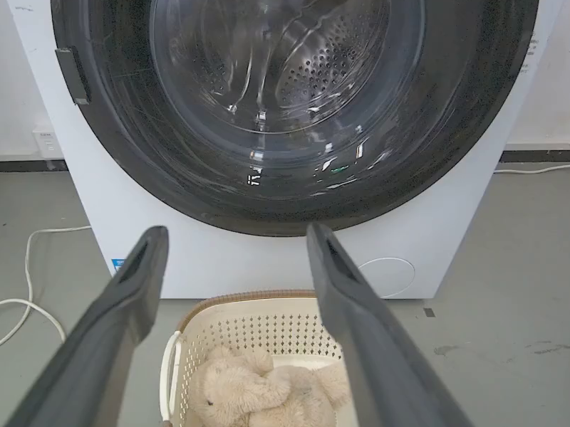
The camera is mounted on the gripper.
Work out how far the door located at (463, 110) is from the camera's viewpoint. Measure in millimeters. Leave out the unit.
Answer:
401
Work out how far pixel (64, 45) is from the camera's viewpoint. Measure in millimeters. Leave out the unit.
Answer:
340
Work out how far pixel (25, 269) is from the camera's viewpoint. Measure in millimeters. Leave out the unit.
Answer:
735
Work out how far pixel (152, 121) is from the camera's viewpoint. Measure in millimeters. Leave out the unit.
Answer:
413
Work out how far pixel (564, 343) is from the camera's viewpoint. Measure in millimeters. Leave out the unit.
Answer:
655
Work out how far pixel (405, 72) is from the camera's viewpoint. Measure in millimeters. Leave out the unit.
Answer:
431
